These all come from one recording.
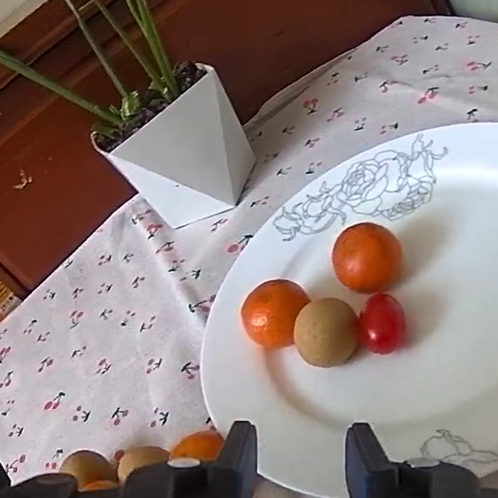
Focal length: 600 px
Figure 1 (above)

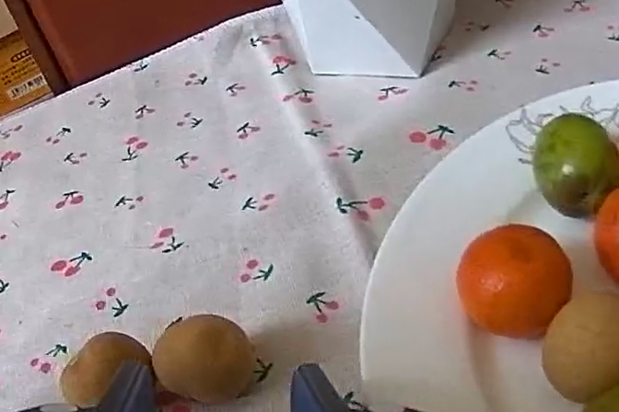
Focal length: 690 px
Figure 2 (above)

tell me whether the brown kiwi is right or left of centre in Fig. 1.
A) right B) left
A
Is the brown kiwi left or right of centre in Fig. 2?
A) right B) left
B
